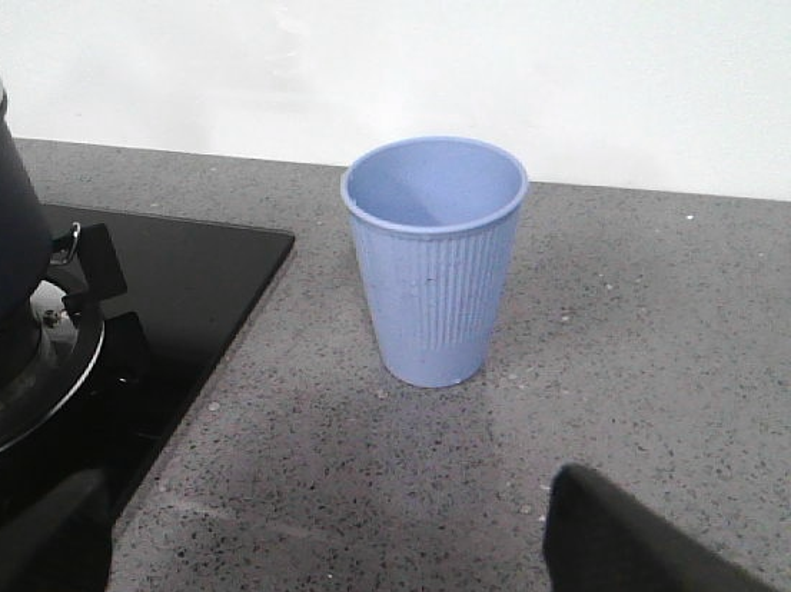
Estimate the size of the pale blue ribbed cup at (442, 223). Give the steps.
Physical size ≈ 12.0 cm
Endpoints: (422, 138), (478, 369)
Size in the image = sqrt((478 - 422)^2 + (369 - 138)^2) = 238 px
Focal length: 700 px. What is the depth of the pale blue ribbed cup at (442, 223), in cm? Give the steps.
Depth = focal length * physical size / size in the image = 700 * 12.0 / 238 = 35.3 cm
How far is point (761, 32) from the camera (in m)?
0.41
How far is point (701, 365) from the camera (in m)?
0.36
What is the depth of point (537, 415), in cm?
34.4
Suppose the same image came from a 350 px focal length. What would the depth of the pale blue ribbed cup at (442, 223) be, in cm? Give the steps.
Depth = focal length * physical size / size in the image = 350 * 12.0 / 238 = 17.6 cm
